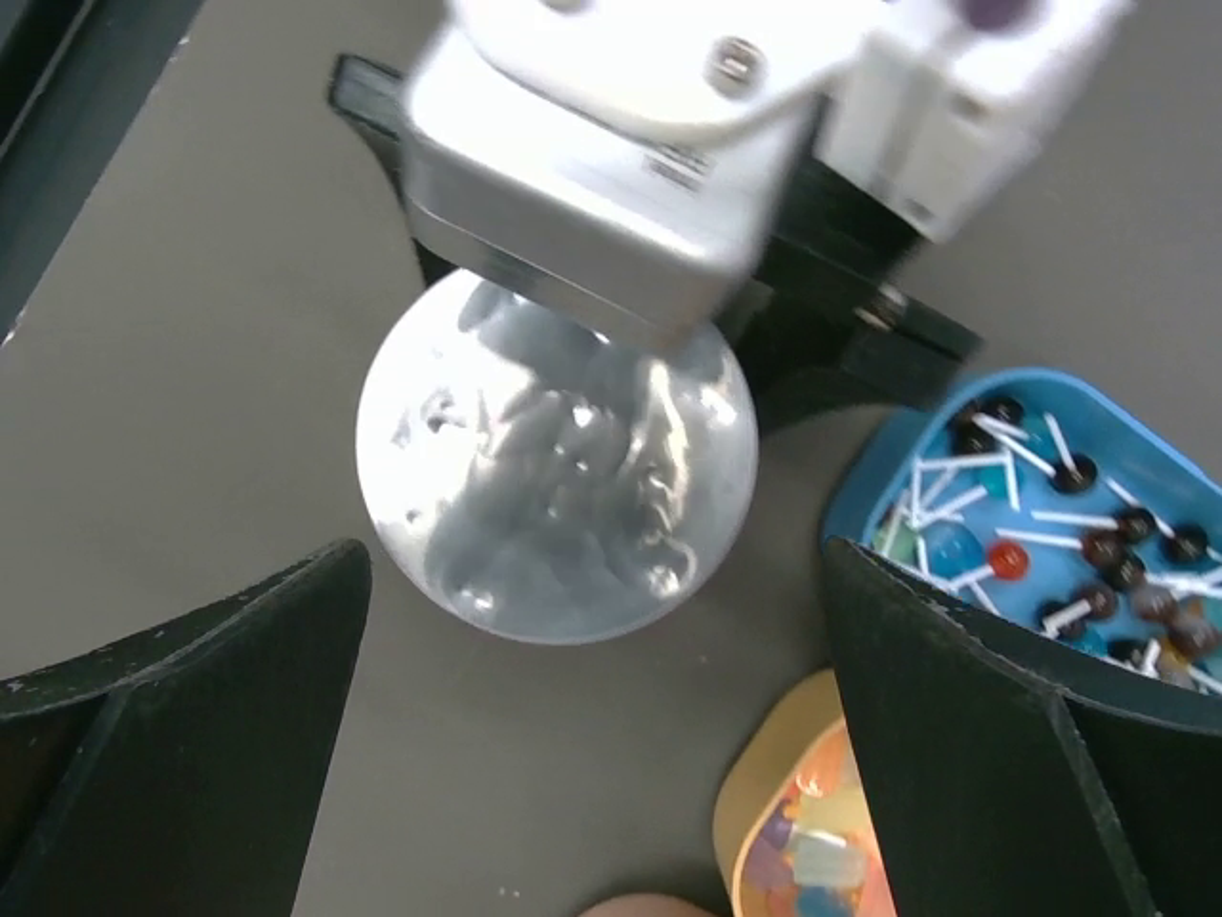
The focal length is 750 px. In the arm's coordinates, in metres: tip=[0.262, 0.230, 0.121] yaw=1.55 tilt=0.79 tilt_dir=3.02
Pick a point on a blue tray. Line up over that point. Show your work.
Blue tray: pixel (1173, 488)
Where the gripper would land: (587, 554)
Gap right in the image ≈ 0.203 m
Gap up in the image ≈ 0.004 m
Image right, in the arm's axes = (cos(yaw), sin(yaw)) = (cos(1.55), sin(1.55)) = (0.021, 1.000)
Image up, in the arm's axes = (-sin(yaw), cos(yaw)) = (-1.000, 0.021)
Move = gap right * image right + gap up * image up = 0.203 * (0.021, 1.000) + 0.004 * (-1.000, 0.021) = (0.000, 0.203) m
Target = tip + move = (0.262, 0.230) + (0.000, 0.203) = (0.262, 0.433) m
Distance to move = sqrt(0.000^2 + 0.203^2) = 0.203 m
Lined up before moving (within 0.02 m)? 0.203 >= 0.02, so no
